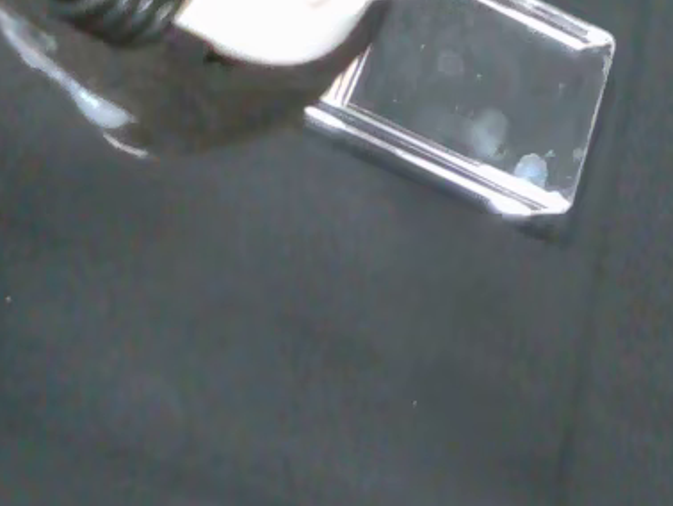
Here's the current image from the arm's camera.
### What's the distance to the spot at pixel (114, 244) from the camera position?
Around 34.9cm

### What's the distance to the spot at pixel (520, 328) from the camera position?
Around 37.6cm

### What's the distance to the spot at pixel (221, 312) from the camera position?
Around 34.8cm

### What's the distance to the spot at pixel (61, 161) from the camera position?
Around 35.8cm

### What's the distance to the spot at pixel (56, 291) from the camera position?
Around 33.6cm

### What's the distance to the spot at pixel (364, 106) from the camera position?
Around 40.3cm

